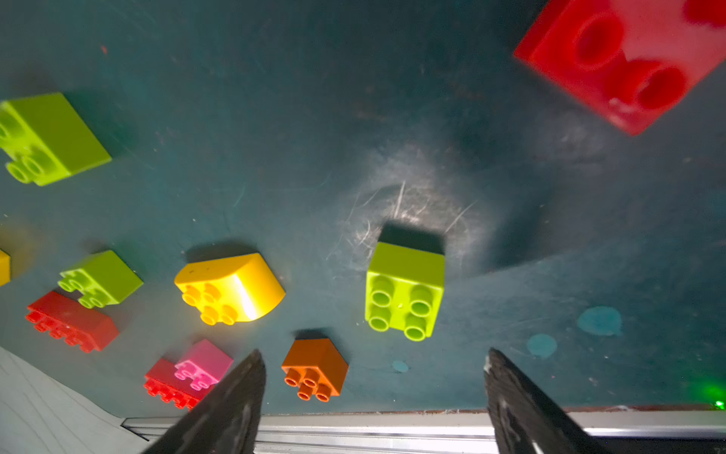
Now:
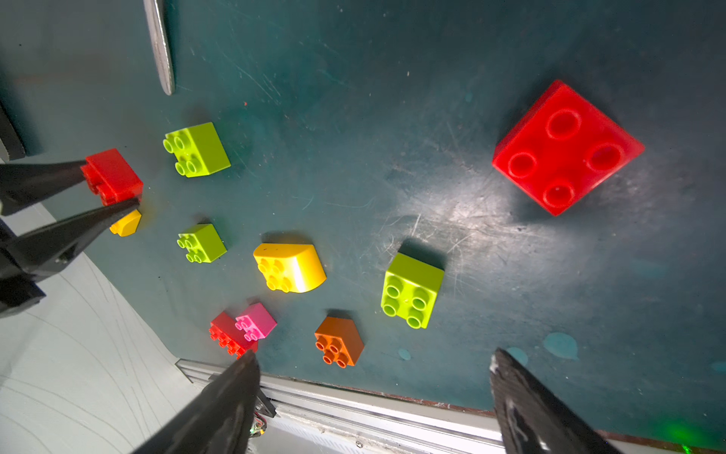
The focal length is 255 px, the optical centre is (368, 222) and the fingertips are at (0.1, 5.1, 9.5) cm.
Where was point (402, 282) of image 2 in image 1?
[392, 282]
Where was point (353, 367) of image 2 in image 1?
[338, 396]
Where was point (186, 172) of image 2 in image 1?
[29, 177]
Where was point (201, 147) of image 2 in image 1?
[45, 132]
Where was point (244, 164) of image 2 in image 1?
[132, 154]
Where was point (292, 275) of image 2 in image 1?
[236, 300]
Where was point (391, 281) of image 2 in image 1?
[376, 284]
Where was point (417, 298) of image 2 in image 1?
[417, 301]
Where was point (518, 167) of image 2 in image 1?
[591, 47]
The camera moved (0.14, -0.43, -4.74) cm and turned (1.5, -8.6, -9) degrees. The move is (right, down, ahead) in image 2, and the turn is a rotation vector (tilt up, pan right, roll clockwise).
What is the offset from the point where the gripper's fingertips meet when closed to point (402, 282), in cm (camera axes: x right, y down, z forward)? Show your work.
In image 1: (392, 282)
Lens distortion: small
With the camera's turn undone = (392, 282) rotated by (-1.5, 8.6, 9) degrees = (421, 297)
Parallax in x = 421 − 402 = 19 px
Pixels from centre = 421 − 368 = 53 px
Depth = (focal length × move right − pixels from centre × move ahead) / parallax = (255 × 0.14 − 53 × (-4.74)) / 19 = (35.7 − (-251.22)) / 19 = 286.92 / 19 = 15.1 cm
Right of the camera ≈ 2.0 cm
Down from the camera ≈ 3.3 cm
Offset = (right, down, depth) − fingertips = (2.0, 3.3, 15.1) − (0.1, 5.1, 9.5) = (1.9, -1.8, 5.6) cm
Would closing now pinch that exact spot? no
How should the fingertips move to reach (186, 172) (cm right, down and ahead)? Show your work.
In image 1: (29, 177)
Lens distortion: small
With the camera's turn undone = (29, 177) rotated by (-1.5, 8.6, 9) degrees = (128, 149)
Parallax in x = 128 − 186 = -58 px
Pixels from centre = 128 − 368 = -240 px
Depth = (focal length × move right − pixels from centre × move ahead) / parallax = (255 × 0.14 − (-240) × (-4.74)) / (-58) = (35.7 − 1137.6) / (-58) = -1101.9 / (-58) = 19.0 cm
Right of the camera ≈ -13.6 cm
Down from the camera ≈ -3.5 cm
Offset = (right, down, depth) − fingertips = (-13.6, -3.5, 19.0) − (0.1, 5.1, 9.5) = (-13.7, -8.6, 9.5) cm
Would closing now pinch that exact spot? no
